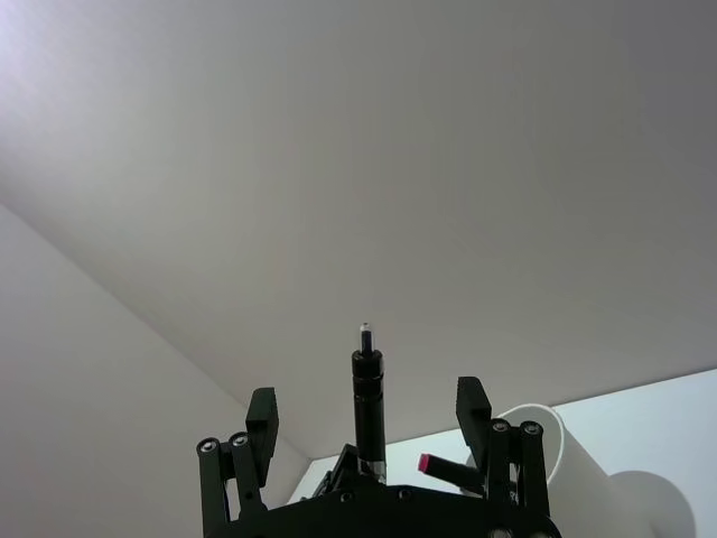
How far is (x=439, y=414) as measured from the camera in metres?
0.59

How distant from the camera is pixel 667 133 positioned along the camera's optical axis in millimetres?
268

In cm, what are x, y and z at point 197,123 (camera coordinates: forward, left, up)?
(44.5, 16.1, 14.8)

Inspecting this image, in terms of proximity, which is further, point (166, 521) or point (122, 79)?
point (166, 521)

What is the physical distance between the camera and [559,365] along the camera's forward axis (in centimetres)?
43.6

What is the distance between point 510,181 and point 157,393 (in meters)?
0.67

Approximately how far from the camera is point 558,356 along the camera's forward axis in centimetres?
42.9

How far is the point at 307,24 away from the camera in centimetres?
32.6

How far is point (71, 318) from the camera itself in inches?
27.52

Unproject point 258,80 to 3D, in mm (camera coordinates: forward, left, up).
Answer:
(379, 84, 163)

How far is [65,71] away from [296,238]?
0.31 meters

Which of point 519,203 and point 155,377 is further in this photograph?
point 155,377

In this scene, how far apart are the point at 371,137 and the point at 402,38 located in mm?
83

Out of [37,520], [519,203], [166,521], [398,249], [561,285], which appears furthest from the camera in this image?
[166,521]

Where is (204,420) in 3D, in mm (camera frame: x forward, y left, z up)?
(768, 265, -265)

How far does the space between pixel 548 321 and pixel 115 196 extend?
0.56 meters

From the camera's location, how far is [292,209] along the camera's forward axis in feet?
1.52

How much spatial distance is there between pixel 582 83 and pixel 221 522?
298 millimetres

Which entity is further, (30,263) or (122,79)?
(30,263)

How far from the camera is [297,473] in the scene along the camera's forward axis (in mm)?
848

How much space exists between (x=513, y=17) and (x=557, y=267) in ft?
0.64

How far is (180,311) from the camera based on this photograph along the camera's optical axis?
741mm

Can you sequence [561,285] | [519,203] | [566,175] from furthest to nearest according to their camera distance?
1. [561,285]
2. [519,203]
3. [566,175]
